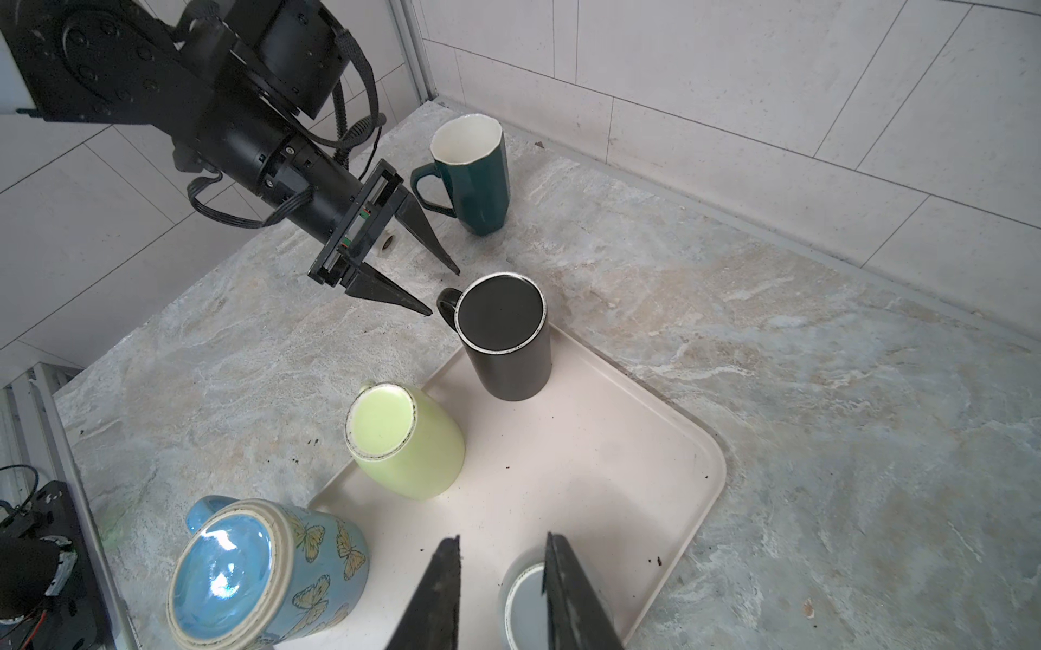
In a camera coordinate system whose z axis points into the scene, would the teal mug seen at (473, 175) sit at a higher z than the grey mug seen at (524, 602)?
yes
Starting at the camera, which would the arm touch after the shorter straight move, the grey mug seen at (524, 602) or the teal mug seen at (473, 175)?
the grey mug
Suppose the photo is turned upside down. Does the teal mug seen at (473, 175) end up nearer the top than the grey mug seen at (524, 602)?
no
